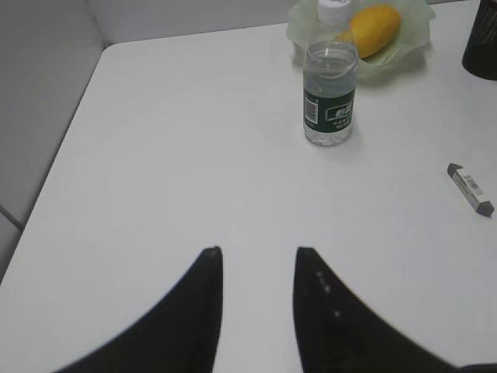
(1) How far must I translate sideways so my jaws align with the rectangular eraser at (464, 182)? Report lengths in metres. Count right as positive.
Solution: +0.218
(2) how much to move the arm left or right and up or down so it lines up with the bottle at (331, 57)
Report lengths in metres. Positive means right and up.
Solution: (+0.081, +0.045)
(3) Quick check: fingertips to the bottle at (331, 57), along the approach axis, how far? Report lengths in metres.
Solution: 0.310
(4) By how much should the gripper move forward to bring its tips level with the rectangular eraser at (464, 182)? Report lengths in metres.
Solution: 0.269
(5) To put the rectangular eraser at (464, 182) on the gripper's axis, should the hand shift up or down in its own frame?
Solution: down
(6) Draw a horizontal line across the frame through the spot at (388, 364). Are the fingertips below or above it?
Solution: above
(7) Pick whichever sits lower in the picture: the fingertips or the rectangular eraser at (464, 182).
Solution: the fingertips
